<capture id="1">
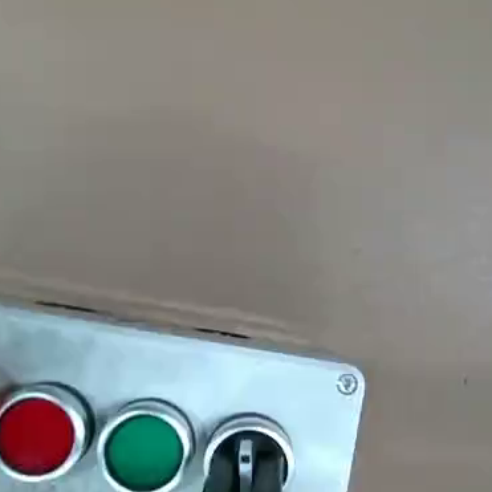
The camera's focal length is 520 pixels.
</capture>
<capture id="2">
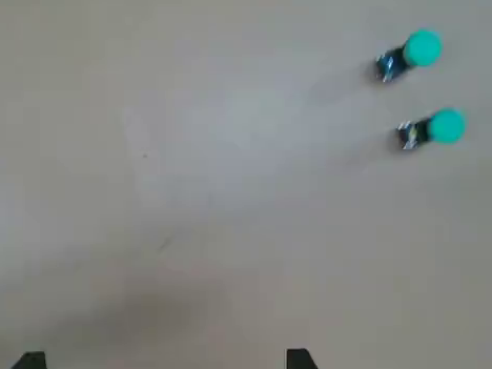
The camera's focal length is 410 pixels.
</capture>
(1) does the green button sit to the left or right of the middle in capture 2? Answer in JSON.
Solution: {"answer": "right"}
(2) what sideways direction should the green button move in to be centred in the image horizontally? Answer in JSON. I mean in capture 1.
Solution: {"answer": "right"}
